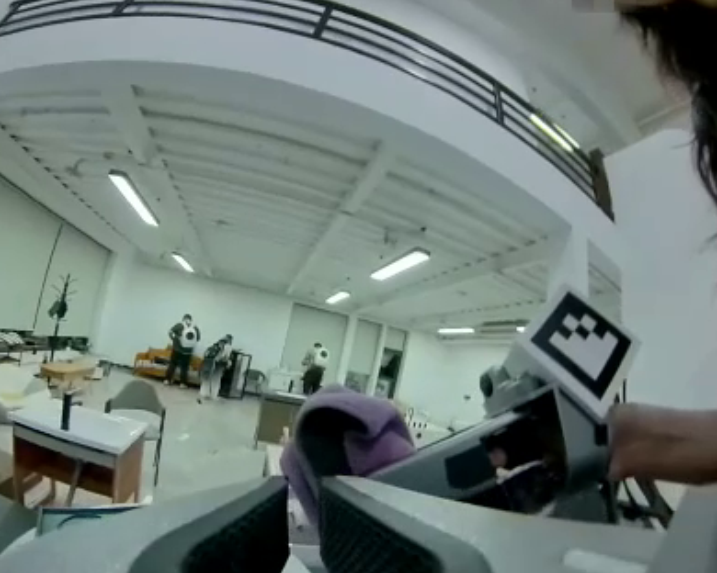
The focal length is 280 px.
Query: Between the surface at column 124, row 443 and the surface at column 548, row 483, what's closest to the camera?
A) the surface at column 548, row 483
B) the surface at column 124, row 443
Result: A
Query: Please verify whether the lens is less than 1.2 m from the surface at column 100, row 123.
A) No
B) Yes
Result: A
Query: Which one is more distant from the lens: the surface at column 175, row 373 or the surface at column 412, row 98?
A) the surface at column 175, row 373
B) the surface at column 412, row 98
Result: A
